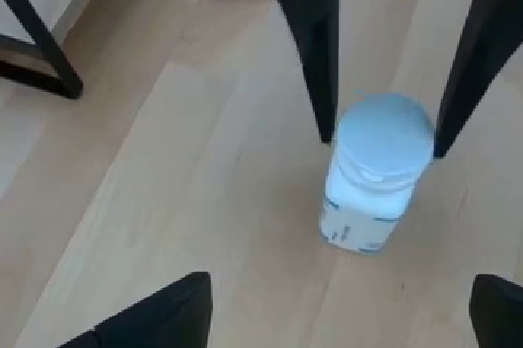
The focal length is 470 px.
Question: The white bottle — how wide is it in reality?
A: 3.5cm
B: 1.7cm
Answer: A

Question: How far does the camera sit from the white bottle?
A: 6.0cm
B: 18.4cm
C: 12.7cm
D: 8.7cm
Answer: B

